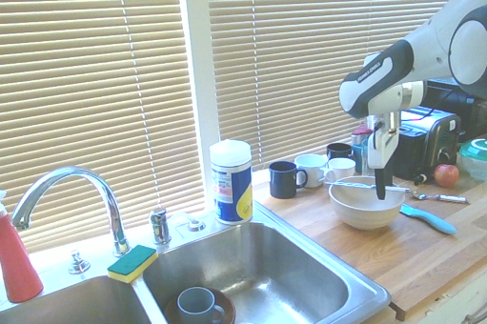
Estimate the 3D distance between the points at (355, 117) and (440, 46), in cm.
25.8
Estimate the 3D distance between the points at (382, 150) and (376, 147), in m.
0.014
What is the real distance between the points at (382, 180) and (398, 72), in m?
0.349
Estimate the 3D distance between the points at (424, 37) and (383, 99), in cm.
19.5
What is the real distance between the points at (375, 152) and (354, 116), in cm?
11.2
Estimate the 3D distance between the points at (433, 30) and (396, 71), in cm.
8.2
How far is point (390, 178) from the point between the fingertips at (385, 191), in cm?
4.5
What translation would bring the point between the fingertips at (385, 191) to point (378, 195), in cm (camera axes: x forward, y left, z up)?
-3.7, 3.0, -1.0
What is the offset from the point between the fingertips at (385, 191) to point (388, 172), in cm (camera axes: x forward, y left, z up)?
2.1, -1.5, 4.9
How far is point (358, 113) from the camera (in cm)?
78.1
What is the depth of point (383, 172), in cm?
89.7
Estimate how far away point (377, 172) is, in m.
0.905
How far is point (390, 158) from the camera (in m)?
0.979
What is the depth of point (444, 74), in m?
0.601
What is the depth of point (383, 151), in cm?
85.8
